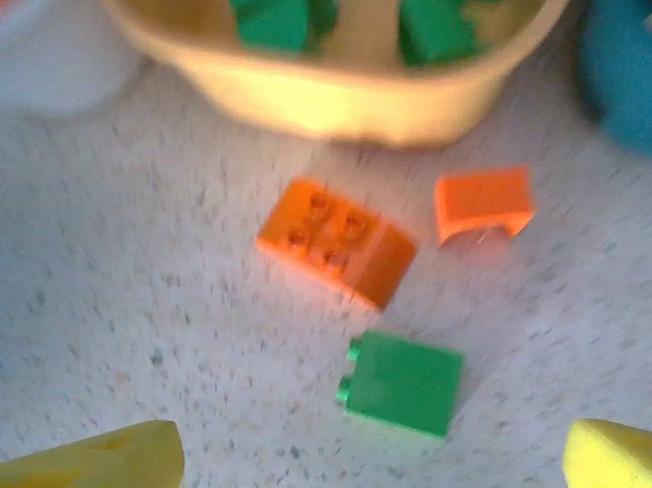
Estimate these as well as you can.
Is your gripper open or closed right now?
My gripper is open.
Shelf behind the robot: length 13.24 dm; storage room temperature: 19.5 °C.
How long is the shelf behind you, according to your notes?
The shelf behind me is 13.24 dm long.
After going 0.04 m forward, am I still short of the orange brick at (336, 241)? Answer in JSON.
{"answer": true}
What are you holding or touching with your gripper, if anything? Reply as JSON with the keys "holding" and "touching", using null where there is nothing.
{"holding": null, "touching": null}
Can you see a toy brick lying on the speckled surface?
Yes, you can see some there.
